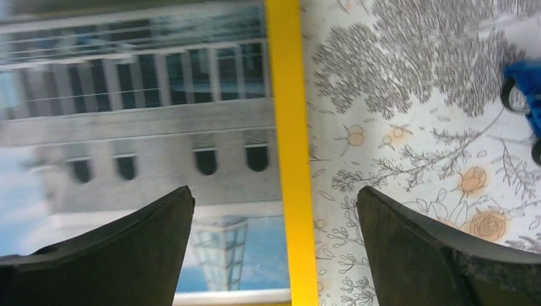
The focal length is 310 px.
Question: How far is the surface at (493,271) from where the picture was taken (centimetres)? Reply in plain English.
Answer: That's 5.5 centimeters.

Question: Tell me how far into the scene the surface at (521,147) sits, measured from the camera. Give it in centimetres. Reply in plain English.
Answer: Around 21.7 centimeters.

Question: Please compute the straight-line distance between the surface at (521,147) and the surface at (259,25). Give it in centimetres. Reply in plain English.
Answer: ~20.5 centimeters

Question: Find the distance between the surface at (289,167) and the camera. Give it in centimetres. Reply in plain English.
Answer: Its depth is about 21.7 centimeters.

